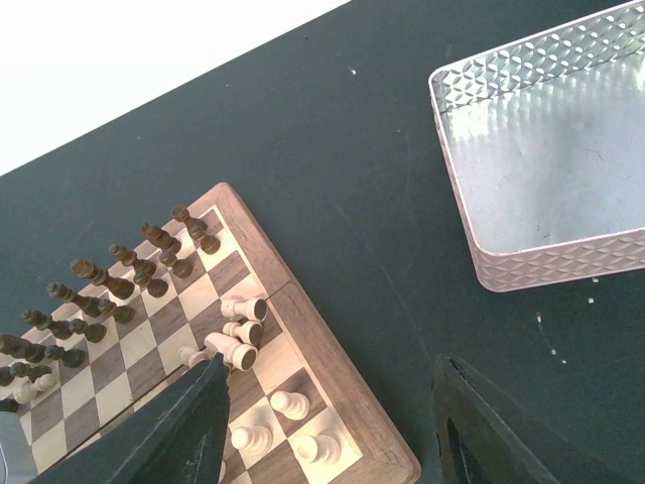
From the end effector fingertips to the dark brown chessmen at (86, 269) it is 11.1 in.
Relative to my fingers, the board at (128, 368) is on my left.
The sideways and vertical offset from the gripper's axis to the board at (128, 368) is 6.0 in to the left and 5.8 in down.
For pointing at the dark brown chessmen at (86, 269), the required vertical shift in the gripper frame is down.
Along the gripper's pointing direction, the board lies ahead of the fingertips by 6.1 in.
